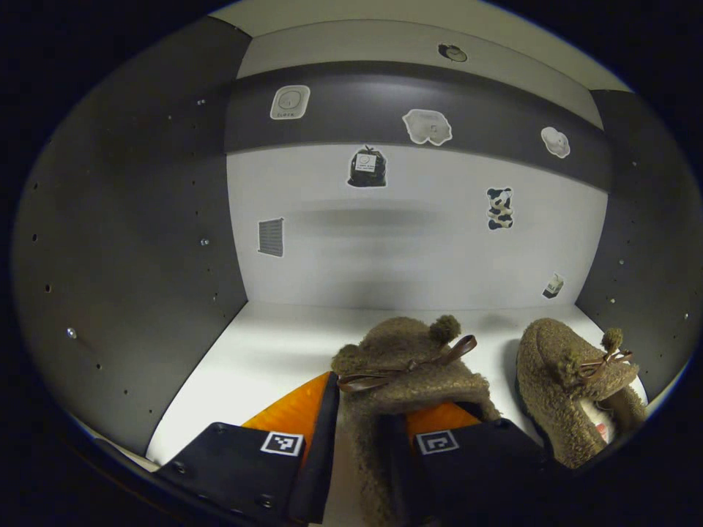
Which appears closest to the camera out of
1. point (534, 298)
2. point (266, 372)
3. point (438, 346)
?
point (438, 346)

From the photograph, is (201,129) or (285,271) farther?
(285,271)

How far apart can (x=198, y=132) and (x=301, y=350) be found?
10.52 inches

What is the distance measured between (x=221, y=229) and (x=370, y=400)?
234mm

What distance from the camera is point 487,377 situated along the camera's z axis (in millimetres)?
172

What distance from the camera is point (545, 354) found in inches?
4.69

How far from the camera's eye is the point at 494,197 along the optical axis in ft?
0.69

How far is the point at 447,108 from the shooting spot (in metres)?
0.17

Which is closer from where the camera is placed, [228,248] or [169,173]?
[169,173]

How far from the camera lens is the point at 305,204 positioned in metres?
0.23

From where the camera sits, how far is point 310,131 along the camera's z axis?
194mm

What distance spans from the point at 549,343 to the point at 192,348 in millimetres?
309

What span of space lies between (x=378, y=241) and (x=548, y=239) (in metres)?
0.23

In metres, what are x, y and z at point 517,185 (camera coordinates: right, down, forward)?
(0.184, -0.100, 0.201)

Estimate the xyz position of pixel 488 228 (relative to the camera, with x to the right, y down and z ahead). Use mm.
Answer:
(153, -46, 230)

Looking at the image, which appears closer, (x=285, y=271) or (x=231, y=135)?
(x=231, y=135)

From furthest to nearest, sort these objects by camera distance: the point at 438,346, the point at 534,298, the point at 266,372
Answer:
the point at 534,298 > the point at 266,372 > the point at 438,346

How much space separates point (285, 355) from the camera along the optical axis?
0.696ft

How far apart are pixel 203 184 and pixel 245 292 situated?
171 mm

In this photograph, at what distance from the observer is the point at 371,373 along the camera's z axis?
0.11m

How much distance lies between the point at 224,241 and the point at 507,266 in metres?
0.34

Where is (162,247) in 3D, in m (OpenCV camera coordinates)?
(-0.151, -0.015, 0.143)

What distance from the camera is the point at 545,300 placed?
0.26 m
